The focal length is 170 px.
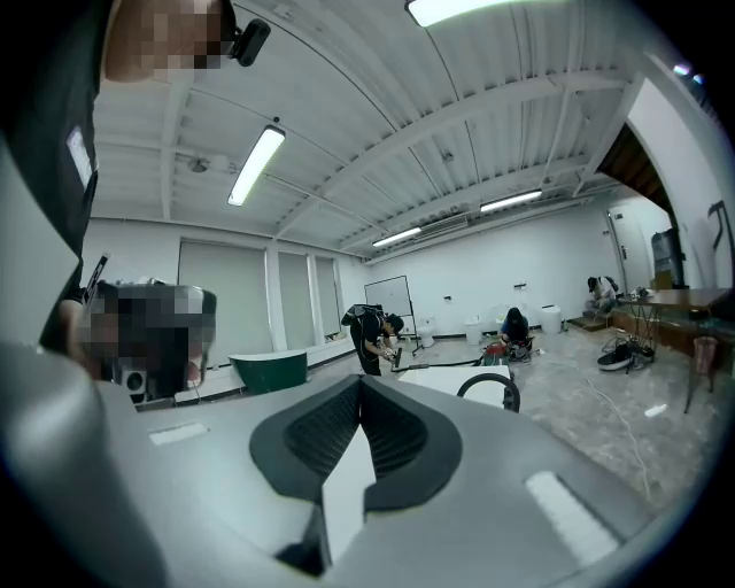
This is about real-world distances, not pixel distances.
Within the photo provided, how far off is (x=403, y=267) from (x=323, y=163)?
3727 mm

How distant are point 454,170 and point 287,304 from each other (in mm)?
3901

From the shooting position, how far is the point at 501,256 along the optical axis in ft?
11.532

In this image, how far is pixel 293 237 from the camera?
3.439 metres

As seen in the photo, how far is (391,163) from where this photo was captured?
79.33 inches

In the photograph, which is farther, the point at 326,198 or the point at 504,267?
the point at 504,267

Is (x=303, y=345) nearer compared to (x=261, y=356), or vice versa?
(x=261, y=356)

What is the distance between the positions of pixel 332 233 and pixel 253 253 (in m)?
1.798

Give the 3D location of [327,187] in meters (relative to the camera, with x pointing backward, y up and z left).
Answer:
(-2.176, 1.419, 0.517)

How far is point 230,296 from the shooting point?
103.42 inches

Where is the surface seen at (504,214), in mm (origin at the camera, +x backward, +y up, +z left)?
(-3272, 1802, -3293)

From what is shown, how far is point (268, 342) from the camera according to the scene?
3045 millimetres

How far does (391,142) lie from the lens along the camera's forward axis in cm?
155.3

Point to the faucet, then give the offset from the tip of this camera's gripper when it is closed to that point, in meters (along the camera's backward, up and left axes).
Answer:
(513,391), offset (-0.284, -0.255, -0.461)

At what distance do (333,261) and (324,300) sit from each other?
1127 mm

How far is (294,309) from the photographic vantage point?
3.615 m

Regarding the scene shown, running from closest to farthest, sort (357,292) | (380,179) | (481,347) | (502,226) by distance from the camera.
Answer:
(380,179), (481,347), (502,226), (357,292)

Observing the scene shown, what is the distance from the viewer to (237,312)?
8.824 feet
